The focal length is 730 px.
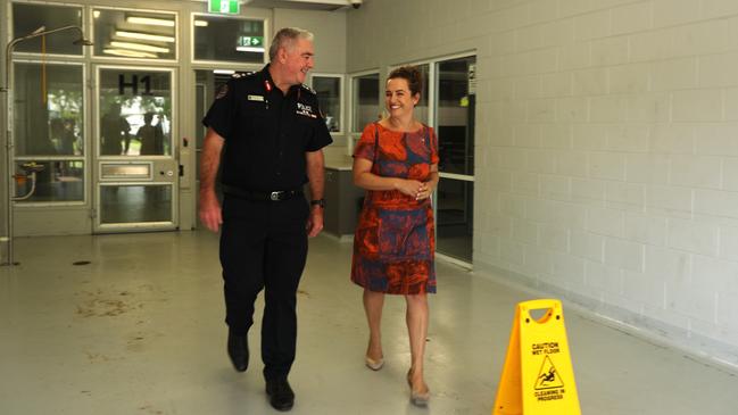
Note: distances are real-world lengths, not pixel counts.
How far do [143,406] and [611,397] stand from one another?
7.30ft

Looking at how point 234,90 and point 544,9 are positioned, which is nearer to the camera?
point 234,90

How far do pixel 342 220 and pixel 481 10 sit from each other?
305cm

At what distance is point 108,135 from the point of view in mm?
8938

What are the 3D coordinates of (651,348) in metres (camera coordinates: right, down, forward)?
(1.69, 0.85, 4.41)

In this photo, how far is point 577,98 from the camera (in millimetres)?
5301

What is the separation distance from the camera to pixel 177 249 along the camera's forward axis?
25.8ft

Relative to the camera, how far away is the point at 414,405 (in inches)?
135

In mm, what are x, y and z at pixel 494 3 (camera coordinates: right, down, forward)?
(1074, -1748, 6309)

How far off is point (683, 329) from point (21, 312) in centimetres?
436

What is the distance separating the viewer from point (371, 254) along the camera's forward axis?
141 inches

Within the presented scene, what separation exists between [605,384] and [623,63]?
2.22 m

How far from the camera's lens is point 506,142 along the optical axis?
6195mm

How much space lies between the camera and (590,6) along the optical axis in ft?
16.9

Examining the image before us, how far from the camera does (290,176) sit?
3342 mm

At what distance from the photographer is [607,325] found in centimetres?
489

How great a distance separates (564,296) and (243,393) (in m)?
2.86

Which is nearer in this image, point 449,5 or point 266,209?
point 266,209

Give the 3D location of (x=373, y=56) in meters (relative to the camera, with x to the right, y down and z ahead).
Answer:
(0.06, -1.84, 8.91)

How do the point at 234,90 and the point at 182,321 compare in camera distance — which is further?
the point at 182,321

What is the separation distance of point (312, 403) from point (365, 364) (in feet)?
2.02

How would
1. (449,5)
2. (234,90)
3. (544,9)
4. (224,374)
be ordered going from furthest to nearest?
(449,5), (544,9), (224,374), (234,90)

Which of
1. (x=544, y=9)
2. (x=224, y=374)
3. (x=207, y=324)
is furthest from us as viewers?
(x=544, y=9)
